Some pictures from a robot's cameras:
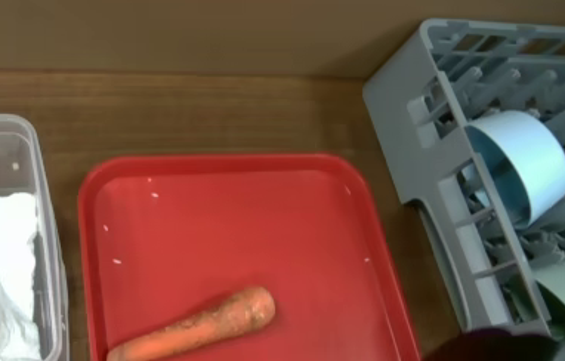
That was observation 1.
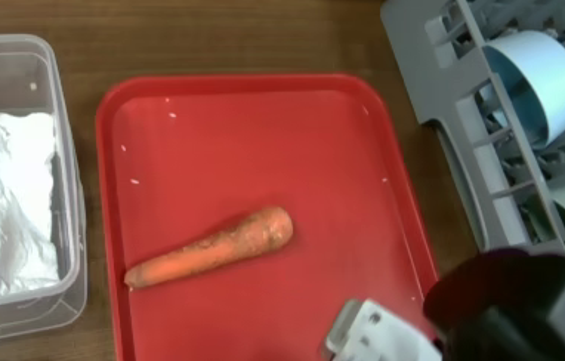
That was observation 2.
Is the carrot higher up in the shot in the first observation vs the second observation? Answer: No
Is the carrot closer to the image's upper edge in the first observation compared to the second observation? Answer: No
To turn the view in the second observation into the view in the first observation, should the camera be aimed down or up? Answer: Up
